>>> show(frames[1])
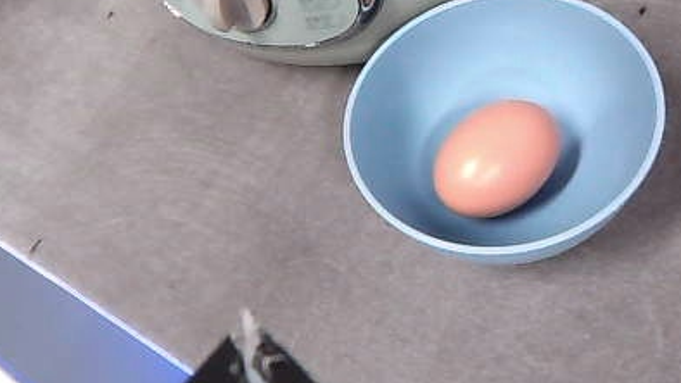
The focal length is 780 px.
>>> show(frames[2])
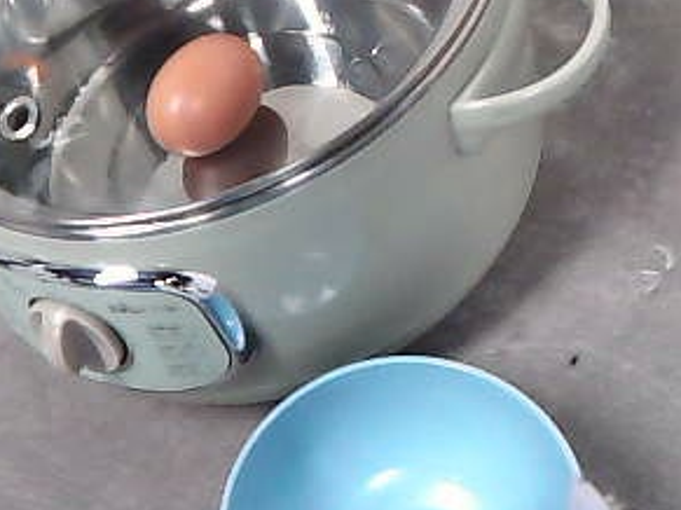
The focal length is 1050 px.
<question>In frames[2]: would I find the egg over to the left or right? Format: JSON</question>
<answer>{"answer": "left"}</answer>
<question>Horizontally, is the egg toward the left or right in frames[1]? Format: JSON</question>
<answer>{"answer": "right"}</answer>
